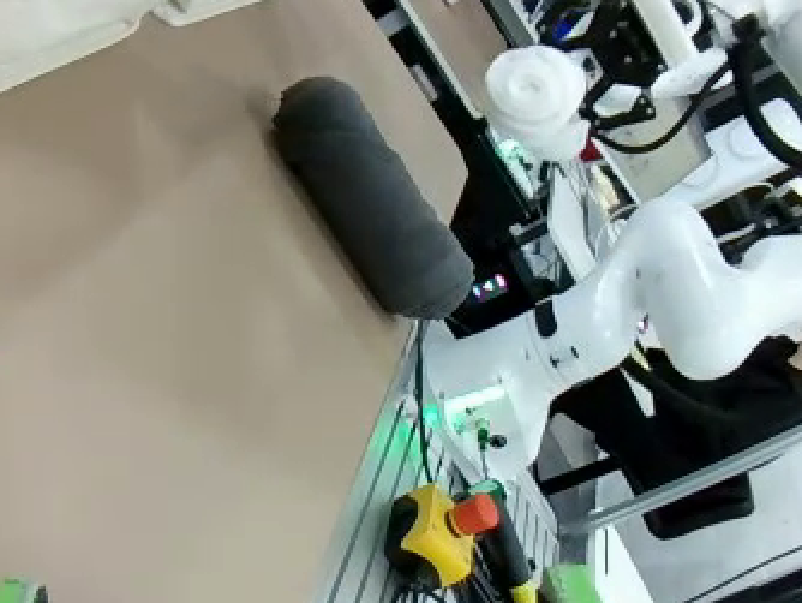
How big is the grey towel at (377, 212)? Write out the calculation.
Actual size ≈ 21.6 cm
Opposite edges: (293, 85), (446, 315)
Apparent size = √((446 − 293)² + (315 − 85)²) = 276 px
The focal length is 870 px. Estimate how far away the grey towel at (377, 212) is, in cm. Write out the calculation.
Depth = focal length × actual size ÷ apparent size = 870 × 21.6 ÷ 276 = 68.1 cm
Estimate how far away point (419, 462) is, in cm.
97.3
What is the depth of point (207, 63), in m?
0.64
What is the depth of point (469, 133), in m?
1.99
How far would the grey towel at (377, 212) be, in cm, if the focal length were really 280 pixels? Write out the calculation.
Depth = focal length × actual size ÷ apparent size = 280 × 21.6 ÷ 276 = 21.9 cm
